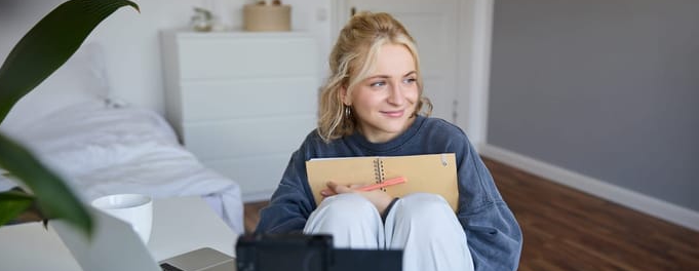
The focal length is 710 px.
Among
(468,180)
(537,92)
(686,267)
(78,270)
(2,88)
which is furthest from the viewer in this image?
(537,92)

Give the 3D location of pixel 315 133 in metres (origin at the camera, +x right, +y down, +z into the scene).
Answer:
(-0.07, 0.00, 1.48)

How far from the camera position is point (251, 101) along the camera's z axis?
3.45m

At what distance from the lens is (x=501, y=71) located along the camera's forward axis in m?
4.27

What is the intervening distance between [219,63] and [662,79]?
2.03m

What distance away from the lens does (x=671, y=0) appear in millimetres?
3108

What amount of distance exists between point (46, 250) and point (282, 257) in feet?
2.45

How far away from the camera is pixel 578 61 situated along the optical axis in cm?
366

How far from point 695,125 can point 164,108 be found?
2.55m

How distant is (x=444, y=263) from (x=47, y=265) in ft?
1.94

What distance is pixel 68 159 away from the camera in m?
2.51

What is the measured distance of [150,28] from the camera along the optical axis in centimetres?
359

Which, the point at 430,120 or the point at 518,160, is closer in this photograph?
the point at 430,120

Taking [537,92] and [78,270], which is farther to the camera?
[537,92]

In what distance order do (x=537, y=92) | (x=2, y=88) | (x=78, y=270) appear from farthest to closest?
(x=537, y=92) > (x=78, y=270) > (x=2, y=88)

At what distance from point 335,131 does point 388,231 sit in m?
0.39

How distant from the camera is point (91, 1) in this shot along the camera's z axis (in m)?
0.76

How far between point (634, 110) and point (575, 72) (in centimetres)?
43

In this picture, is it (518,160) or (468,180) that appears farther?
(518,160)

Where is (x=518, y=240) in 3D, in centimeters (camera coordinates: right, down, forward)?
(30, 18, 124)

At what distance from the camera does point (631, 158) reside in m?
3.41

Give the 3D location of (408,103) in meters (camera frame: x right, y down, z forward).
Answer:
(0.11, -0.06, 1.38)

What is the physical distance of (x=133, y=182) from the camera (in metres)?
2.39
